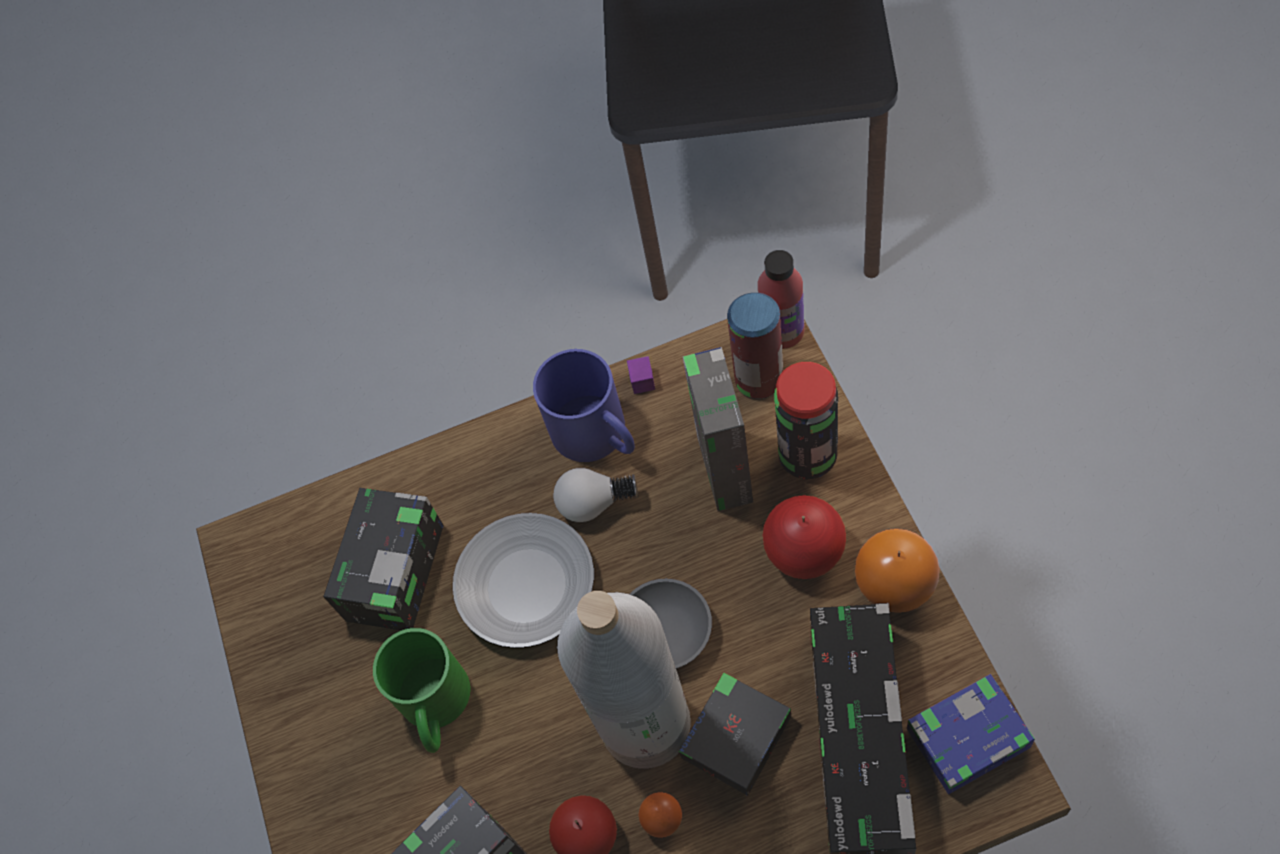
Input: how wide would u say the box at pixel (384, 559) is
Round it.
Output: 10cm
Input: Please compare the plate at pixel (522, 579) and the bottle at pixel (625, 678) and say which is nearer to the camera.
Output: The bottle
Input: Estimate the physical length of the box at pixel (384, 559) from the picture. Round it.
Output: 14cm
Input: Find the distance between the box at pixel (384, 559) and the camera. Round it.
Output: 133cm
